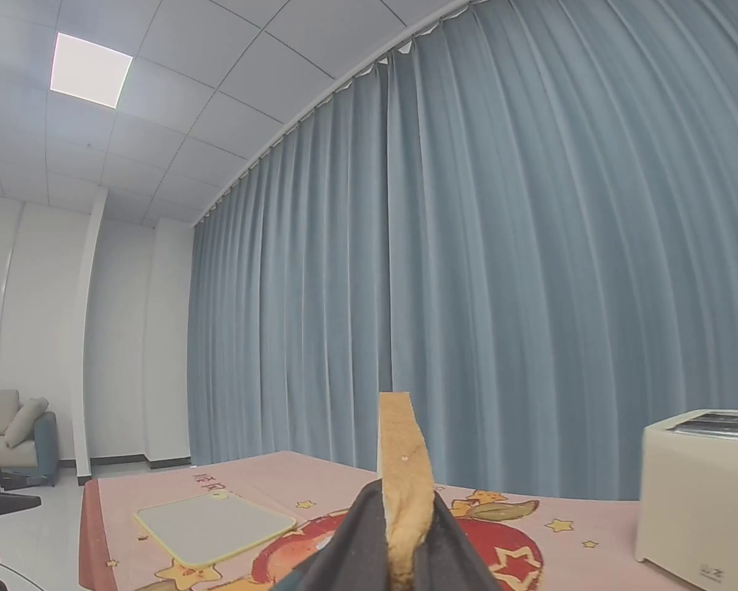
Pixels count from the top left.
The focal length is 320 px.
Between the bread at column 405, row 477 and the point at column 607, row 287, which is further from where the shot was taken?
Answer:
The point at column 607, row 287.
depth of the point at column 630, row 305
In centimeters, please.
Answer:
Approx. 75.3 cm.
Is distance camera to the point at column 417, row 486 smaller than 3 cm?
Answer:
No.
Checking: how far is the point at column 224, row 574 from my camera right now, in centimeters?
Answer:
Approx. 28.6 cm.
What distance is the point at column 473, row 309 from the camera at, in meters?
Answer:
Approx. 1.133 m.
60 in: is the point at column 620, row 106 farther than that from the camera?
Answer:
No.
